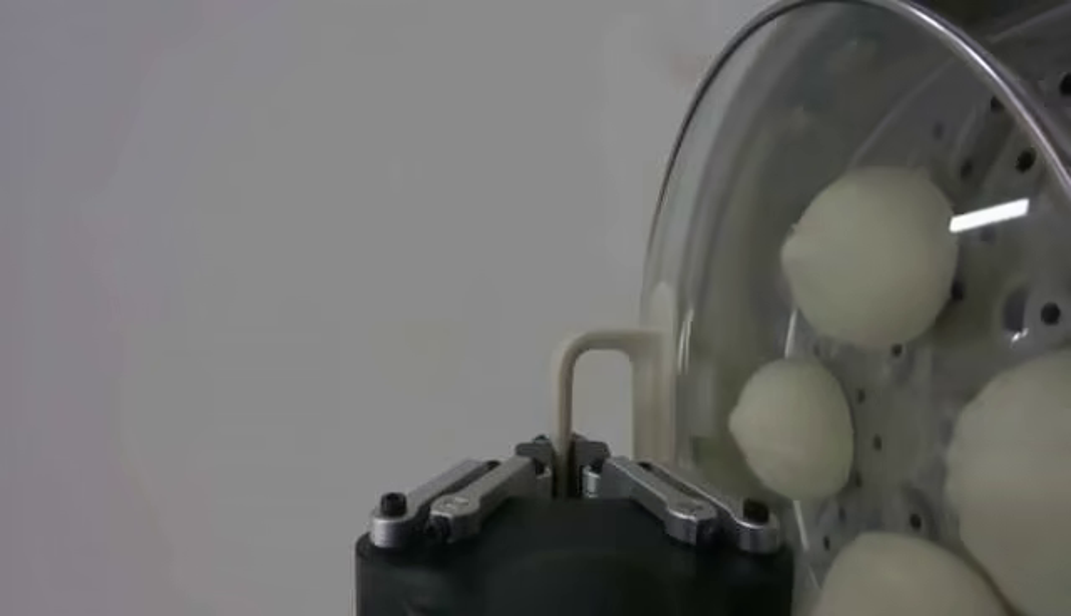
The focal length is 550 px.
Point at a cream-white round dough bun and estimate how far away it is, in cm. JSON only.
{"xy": [867, 251], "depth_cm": 22.3}
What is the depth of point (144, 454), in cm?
52.4
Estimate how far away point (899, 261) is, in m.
0.22
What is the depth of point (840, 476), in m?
0.28
